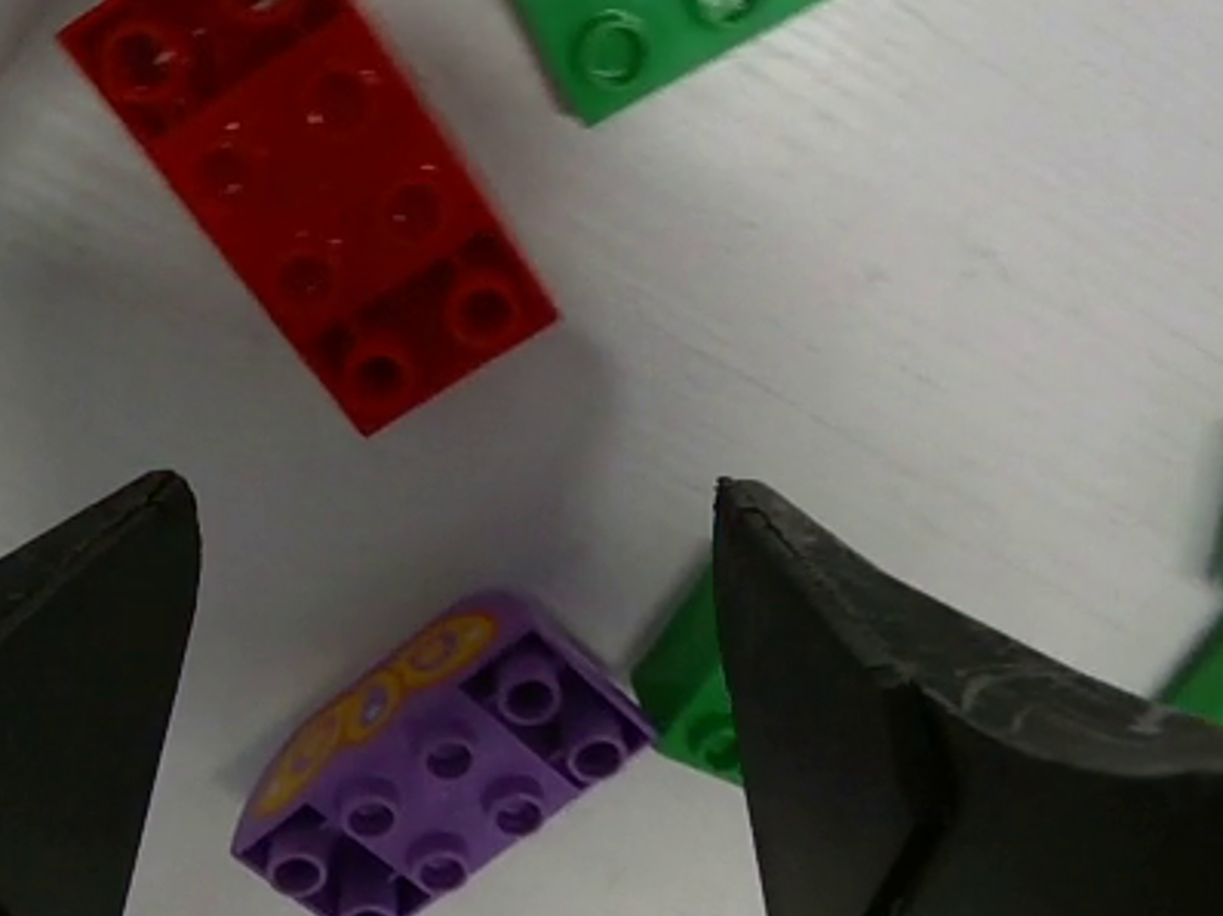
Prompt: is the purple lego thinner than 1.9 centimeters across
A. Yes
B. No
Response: B.

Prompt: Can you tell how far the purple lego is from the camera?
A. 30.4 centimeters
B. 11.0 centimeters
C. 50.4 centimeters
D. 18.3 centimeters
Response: D.

